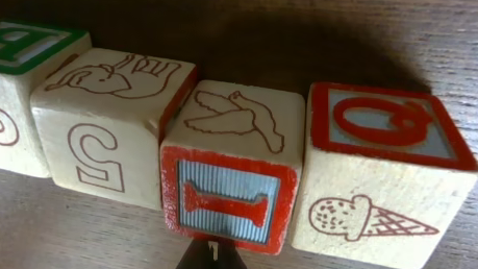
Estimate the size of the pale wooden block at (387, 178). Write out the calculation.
Actual span ≈ 4.0 cm
Opposite edges: (376, 263), (399, 91)
Span in the image = sqrt((399 - 376)^2 + (263 - 91)^2) = 174 px
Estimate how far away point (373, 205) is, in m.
0.067
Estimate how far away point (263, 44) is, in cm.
8.5
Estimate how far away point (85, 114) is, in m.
0.072
